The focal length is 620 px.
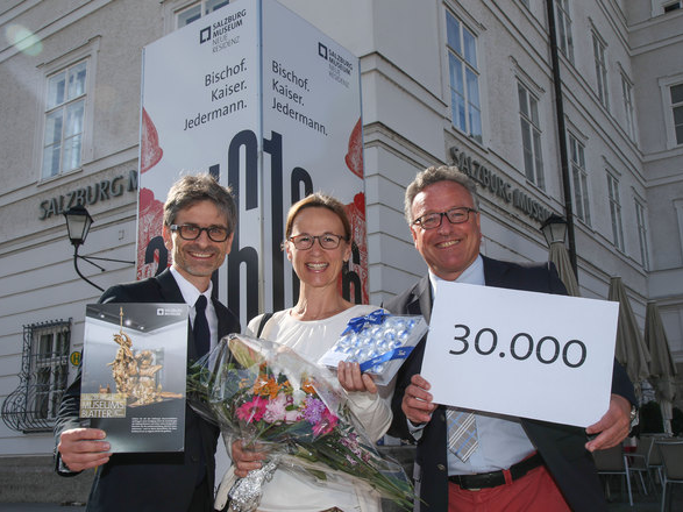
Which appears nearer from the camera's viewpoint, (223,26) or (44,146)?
(223,26)

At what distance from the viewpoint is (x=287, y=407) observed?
1.93m

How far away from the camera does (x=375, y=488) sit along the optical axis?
6.68ft

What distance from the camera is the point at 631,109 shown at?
67.0 feet

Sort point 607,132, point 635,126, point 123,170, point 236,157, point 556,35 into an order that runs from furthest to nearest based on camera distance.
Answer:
point 635,126, point 607,132, point 556,35, point 123,170, point 236,157

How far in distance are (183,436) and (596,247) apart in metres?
14.9

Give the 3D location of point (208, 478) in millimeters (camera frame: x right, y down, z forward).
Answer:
(-485, 815, 2285)

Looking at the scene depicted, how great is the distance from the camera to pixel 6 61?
12.4 metres

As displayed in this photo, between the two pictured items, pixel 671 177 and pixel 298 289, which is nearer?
pixel 298 289

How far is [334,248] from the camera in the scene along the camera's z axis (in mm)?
2591

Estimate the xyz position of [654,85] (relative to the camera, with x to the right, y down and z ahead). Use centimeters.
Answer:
(1041, -567, 2056)

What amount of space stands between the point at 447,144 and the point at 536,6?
6.89 metres

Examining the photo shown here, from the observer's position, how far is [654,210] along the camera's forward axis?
66.6 ft

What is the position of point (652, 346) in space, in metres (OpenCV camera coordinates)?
(6.09, 1.77, 12.11)

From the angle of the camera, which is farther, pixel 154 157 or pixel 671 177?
pixel 671 177

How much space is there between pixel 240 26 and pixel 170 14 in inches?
242

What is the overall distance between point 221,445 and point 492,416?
1406mm

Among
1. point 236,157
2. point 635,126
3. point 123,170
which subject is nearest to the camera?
point 236,157

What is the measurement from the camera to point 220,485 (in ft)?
7.23

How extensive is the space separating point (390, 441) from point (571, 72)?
1197cm

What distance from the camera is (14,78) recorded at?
12.3m

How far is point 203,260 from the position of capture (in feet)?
7.93

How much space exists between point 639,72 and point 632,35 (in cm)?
136
